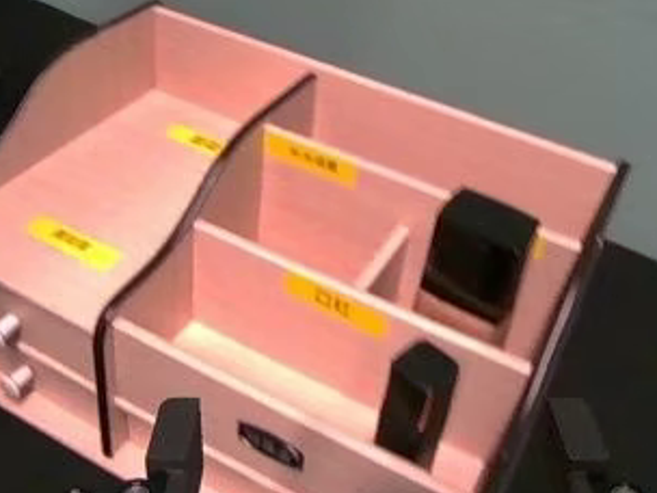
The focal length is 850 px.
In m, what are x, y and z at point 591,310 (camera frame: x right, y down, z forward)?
(0.158, 0.038, 0.518)

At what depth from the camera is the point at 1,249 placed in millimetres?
391

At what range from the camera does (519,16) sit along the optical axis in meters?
0.535

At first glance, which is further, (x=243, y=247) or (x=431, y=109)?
(x=431, y=109)

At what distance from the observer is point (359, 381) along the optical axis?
1.257 feet

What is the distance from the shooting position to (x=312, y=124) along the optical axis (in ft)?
1.521

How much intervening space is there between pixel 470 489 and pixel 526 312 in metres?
0.080

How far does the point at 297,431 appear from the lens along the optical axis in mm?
329

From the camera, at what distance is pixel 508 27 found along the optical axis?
1.783ft

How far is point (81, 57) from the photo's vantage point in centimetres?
43.8

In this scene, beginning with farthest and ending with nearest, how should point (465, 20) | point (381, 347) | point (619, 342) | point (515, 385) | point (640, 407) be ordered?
point (465, 20), point (619, 342), point (640, 407), point (381, 347), point (515, 385)

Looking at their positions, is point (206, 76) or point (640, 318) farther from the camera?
point (640, 318)

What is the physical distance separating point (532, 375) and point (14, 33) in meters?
0.570

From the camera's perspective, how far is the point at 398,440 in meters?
0.324

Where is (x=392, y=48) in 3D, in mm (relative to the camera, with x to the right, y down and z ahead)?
(46, -142, 600)

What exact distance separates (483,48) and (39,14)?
414 millimetres

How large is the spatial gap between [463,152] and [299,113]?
8.8 centimetres

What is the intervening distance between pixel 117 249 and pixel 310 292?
9.7 centimetres

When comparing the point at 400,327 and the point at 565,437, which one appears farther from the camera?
the point at 400,327

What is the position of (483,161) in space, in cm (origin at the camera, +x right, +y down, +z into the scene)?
(7.7, -4.3, 42.4)

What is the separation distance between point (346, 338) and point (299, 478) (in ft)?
0.201

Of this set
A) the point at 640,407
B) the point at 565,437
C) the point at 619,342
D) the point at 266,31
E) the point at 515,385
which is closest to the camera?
the point at 565,437

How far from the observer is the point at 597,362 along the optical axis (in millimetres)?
487
